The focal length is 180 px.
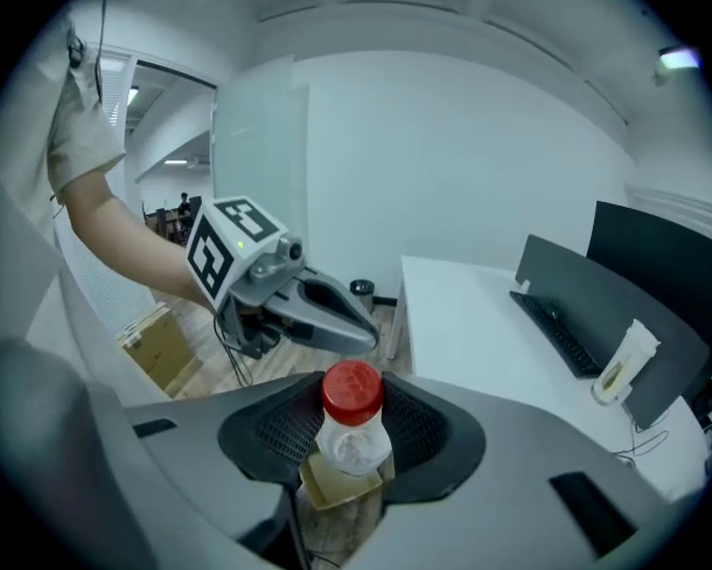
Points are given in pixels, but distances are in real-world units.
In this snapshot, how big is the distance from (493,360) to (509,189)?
5.570 feet

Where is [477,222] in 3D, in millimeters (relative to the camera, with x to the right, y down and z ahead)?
(1110, -568, 1379)

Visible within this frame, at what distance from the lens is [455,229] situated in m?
1.451

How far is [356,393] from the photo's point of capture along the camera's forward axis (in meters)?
0.087

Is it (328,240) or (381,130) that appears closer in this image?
(381,130)

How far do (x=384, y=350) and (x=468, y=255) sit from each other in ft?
3.920

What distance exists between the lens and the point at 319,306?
16.2 cm

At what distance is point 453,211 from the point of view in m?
1.388

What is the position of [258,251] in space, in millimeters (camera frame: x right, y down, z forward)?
(-82, -28, 138)

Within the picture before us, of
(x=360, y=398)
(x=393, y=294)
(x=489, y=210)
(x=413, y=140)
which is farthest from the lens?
(x=393, y=294)

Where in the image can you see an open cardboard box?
(326, 486)

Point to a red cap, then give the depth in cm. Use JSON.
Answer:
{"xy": [350, 391], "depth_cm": 8.7}

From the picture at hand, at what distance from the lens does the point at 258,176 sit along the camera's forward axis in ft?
4.687

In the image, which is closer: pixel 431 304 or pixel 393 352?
pixel 431 304

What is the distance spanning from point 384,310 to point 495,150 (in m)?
1.863

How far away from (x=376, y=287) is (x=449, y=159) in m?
1.397

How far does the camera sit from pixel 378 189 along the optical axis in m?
1.431

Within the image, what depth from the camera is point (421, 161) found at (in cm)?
125.6

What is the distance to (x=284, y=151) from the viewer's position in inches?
51.92
